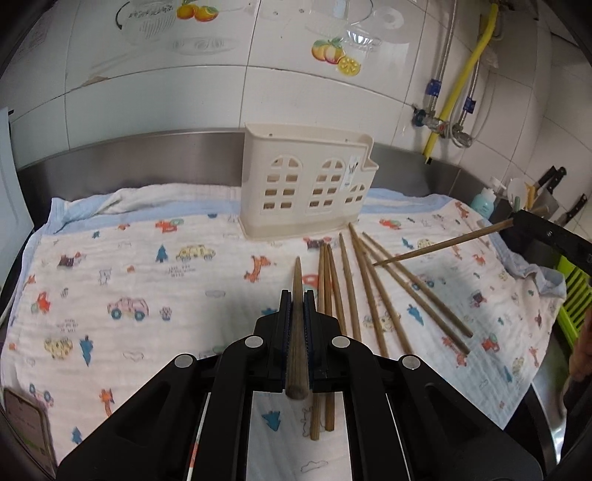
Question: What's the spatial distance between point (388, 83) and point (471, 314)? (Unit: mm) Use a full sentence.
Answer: Taking depth into account, point (388, 83) and point (471, 314) are 444mm apart.

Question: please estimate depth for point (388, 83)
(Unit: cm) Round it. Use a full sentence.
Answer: Point (388, 83) has a depth from the camera of 35cm.

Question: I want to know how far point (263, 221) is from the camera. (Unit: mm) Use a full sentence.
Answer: The distance from the camera to point (263, 221) is 291mm.

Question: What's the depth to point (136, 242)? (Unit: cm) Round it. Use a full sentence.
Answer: The z-distance from the camera to point (136, 242) is 25cm.

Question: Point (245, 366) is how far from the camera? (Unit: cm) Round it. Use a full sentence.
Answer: Relative to the camera, point (245, 366) sits at a depth of 6cm.

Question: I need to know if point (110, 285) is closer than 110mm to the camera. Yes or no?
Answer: No

